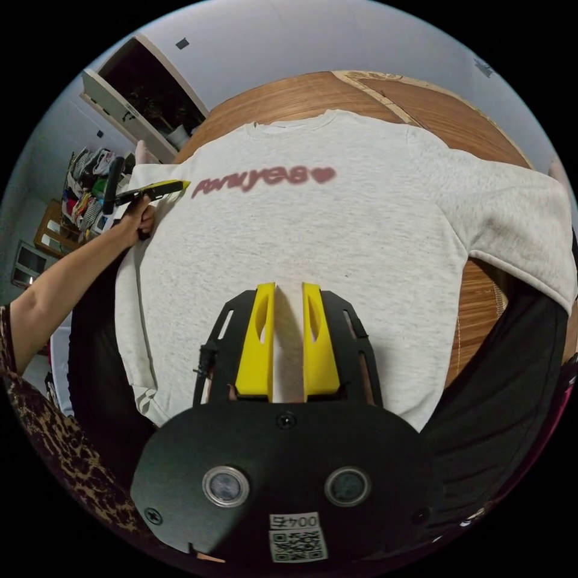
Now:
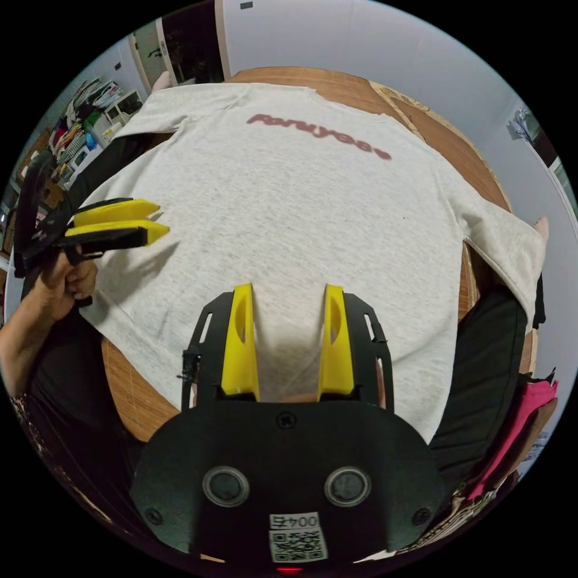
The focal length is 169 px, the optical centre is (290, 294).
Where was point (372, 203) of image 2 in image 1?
[294, 272]
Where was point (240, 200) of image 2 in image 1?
[182, 304]
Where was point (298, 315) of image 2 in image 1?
hidden
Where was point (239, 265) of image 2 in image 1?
[188, 364]
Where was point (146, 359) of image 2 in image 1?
[158, 416]
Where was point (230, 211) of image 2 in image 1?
[178, 315]
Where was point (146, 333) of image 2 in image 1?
[155, 400]
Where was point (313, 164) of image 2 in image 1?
[234, 240]
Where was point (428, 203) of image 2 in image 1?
[397, 226]
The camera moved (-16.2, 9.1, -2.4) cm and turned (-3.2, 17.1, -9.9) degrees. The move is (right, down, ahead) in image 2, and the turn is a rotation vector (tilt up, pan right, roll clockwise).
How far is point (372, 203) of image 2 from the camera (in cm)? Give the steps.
Match in image 1: (294, 272)
Lens distortion: too large to triangulate
Estimated depth ≈ 20.4 cm
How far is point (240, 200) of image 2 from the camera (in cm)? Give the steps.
Match in image 1: (182, 304)
Lens distortion: too large to triangulate
Estimated depth ≈ 19.6 cm
